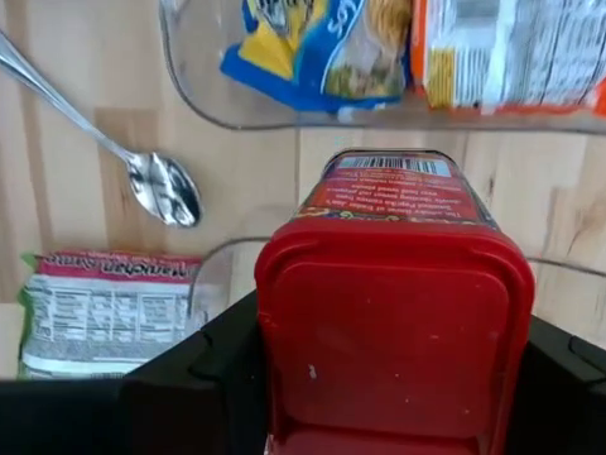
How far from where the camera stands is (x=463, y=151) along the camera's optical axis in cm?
29.4

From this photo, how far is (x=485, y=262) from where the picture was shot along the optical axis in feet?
0.211

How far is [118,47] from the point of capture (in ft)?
0.871

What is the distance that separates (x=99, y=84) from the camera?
27.1 centimetres

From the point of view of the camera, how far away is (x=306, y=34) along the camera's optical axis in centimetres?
21.3

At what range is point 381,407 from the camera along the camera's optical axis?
0.249 ft

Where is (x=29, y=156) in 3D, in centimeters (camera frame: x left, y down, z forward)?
(17.8, -4.6, 28.1)

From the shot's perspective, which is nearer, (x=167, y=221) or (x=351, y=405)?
(x=351, y=405)

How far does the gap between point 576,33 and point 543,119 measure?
0.112 metres

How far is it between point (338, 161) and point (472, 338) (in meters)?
0.065

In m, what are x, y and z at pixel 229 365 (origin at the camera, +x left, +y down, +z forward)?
(0.011, 0.021, 0.063)

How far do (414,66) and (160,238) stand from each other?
0.204 m

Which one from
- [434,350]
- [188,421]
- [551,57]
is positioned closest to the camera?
[188,421]

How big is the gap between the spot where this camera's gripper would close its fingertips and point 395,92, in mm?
158

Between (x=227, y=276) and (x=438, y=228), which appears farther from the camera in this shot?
(x=227, y=276)

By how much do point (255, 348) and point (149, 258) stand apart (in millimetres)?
240

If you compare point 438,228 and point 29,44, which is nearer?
point 438,228

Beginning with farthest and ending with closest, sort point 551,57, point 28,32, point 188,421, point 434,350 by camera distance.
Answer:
1. point 28,32
2. point 551,57
3. point 434,350
4. point 188,421

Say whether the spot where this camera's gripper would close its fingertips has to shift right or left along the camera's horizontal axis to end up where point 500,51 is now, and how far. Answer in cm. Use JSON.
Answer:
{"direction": "right", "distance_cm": 8.1}

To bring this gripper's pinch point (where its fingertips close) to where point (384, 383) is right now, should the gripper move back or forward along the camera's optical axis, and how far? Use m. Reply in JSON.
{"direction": "back", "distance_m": 0.034}

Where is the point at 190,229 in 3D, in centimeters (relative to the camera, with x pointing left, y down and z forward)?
(8.0, 0.1, 30.0)

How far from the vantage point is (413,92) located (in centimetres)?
28.0

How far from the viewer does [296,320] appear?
0.073m

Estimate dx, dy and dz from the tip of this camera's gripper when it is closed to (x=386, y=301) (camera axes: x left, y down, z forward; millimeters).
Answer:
(5, -7, -40)

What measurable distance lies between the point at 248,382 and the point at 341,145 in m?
0.237

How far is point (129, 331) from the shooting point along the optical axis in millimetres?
275

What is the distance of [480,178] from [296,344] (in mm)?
270
